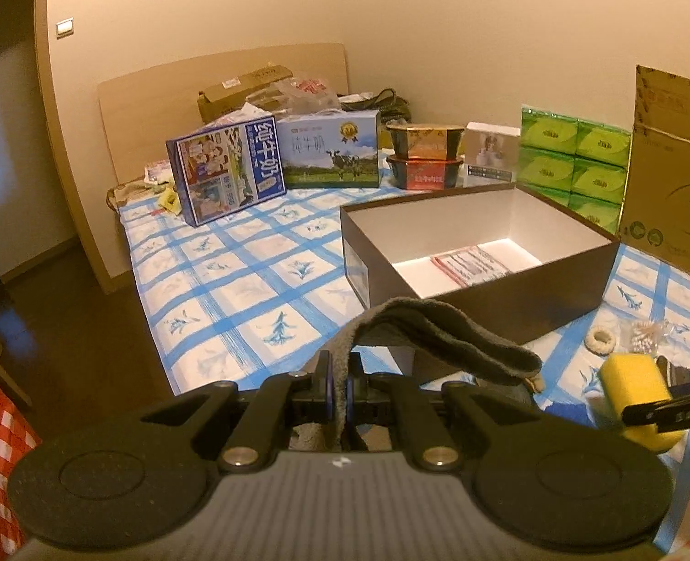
Q: How much distance lies between the spot at (437, 257) and the spot at (196, 540), point to point? [mm] Roughly is fine. Number only.
A: 563
Q: Give me the range from the camera to the spot at (415, 0). [mm] Roughly is fine. Number only.
A: 1143
Q: Farther one, the spot at (236, 80) or the spot at (58, 242)?
A: spot at (58, 242)
Q: Looking at this photo, is the spot at (196, 540) or the spot at (206, 88) farther from where the picture was taken?
A: spot at (206, 88)
Q: how far between the spot at (236, 80) and the spot at (122, 119)
[mm] Roughly is fine. Number only.
A: 526
Q: Depth order question: does the spot at (437, 257) come after the spot at (122, 119) going away from the camera?
A: no
Q: distance from the spot at (58, 242) to the spot at (206, 88)? [mm] Roughly is fine. Number only.
A: 1782
